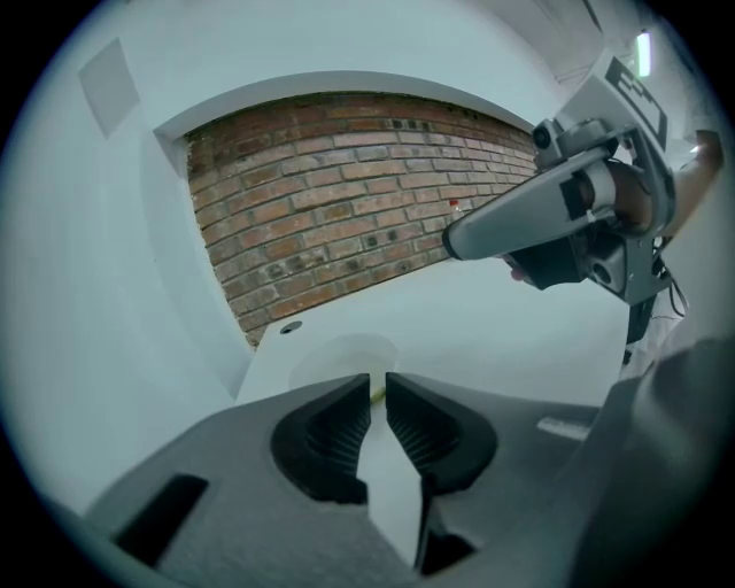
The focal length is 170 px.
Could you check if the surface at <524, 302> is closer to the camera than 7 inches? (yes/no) no
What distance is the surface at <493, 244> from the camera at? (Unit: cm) Roughly 7.9 centimeters.
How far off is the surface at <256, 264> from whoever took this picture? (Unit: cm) It's 45.8 centimeters away.
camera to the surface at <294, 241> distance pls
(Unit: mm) Close to 480 millimeters.
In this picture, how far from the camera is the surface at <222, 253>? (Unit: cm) Roughly 41.5 centimeters.
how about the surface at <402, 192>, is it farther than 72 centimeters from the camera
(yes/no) no
